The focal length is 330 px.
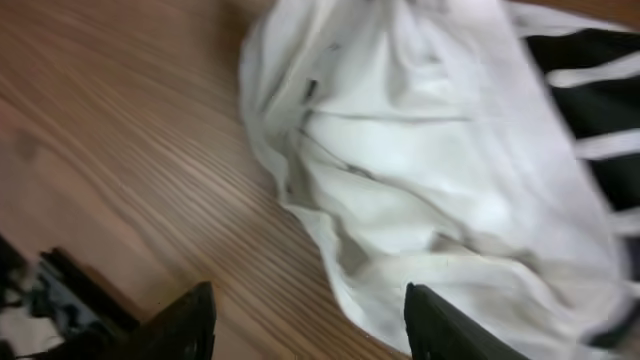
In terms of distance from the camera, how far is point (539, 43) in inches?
6.97

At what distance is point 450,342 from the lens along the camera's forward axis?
0.220ft

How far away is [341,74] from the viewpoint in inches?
8.23

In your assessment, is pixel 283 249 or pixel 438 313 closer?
pixel 438 313

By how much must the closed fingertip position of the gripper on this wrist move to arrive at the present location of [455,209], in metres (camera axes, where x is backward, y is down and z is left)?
(-0.105, -0.016, -0.086)

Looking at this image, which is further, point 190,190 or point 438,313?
point 190,190

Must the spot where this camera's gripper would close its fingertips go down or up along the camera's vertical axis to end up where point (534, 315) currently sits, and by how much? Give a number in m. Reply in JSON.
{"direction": "down", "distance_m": 0.045}

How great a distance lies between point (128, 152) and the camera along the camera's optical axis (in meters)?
0.32

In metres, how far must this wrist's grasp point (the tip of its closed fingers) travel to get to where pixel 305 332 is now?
0.20

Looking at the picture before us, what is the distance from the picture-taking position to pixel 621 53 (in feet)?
0.55

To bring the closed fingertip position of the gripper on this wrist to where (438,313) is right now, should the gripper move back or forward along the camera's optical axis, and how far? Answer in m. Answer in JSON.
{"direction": "back", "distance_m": 0.022}

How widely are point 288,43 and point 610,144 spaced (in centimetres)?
19.8

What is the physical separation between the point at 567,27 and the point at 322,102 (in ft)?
0.47

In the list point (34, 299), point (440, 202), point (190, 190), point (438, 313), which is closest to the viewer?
point (438, 313)

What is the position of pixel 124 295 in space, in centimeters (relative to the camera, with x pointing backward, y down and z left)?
(-36.3, 13.2, 21.7)

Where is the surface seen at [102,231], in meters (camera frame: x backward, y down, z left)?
(-0.358, 0.059, 0.239)

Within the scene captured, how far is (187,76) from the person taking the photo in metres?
0.28

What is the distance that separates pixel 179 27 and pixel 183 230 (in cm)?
18.1

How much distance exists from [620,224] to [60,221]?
20.48 inches

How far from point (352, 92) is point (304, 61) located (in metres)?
0.04

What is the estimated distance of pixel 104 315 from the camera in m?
0.35

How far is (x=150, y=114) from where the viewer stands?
300 mm

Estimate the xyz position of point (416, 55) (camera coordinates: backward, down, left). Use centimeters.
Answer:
(-19.3, -7.4, -5.9)

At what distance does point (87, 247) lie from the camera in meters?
0.37

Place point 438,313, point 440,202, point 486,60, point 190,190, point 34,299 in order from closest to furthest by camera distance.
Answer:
point 438,313
point 486,60
point 440,202
point 190,190
point 34,299

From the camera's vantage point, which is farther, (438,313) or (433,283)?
(433,283)
